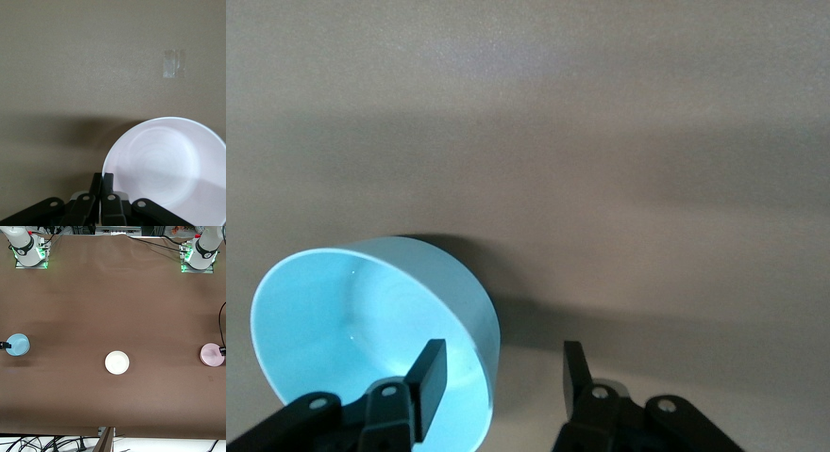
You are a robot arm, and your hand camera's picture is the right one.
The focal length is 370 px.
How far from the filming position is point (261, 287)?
15.7 cm

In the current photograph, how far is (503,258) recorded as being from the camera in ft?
0.575

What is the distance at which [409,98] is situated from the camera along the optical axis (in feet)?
0.526

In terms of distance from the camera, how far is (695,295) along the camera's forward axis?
0.160 metres

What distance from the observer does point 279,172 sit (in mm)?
190

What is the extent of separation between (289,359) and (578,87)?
0.191m

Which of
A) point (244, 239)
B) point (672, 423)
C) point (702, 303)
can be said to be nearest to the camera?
point (672, 423)

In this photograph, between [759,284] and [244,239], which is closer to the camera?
[759,284]

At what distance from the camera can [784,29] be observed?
0.121m

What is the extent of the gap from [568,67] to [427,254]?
0.097m

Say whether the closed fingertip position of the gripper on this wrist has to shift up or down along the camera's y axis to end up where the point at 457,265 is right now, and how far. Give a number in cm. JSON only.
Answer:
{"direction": "up", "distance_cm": 4.2}

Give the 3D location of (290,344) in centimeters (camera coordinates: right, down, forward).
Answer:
(-12.1, 5.9, 18.3)

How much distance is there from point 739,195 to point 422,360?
5.45 inches

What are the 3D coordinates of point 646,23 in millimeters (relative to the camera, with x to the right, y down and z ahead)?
(42, -73, 130)

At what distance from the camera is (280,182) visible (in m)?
0.192

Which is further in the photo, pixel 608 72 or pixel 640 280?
pixel 640 280

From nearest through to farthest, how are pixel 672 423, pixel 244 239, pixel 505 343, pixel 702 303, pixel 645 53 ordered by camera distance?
pixel 672 423 → pixel 645 53 → pixel 702 303 → pixel 505 343 → pixel 244 239

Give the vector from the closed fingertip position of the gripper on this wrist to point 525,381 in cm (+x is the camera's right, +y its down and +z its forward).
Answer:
(0.8, 2.4, 3.4)

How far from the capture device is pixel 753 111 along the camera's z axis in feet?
0.431

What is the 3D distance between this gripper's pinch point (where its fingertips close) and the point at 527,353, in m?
0.029

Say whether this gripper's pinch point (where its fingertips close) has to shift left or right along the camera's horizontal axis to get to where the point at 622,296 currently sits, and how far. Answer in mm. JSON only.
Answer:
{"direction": "right", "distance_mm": 53}

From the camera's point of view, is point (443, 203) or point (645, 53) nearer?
point (645, 53)

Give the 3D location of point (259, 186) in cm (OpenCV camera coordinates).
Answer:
(-14.7, -2.3, 19.6)

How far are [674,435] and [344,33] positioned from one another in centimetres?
19.3

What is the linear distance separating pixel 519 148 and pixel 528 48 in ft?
0.129

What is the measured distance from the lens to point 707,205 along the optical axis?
0.146 metres
